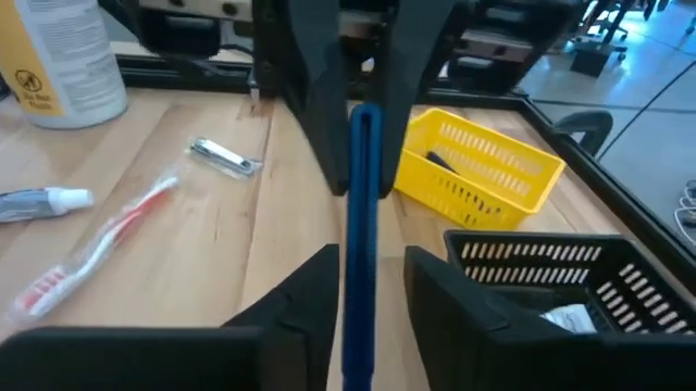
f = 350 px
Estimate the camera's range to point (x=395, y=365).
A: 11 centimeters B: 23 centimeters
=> B: 23 centimeters
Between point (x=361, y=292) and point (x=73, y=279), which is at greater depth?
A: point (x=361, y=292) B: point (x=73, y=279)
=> B: point (x=73, y=279)
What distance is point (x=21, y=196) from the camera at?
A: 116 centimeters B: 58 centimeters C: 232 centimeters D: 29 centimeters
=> D: 29 centimeters
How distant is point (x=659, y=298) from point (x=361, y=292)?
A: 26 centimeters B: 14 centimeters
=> A: 26 centimeters
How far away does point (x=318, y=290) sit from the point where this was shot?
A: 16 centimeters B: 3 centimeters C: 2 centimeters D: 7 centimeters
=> D: 7 centimeters
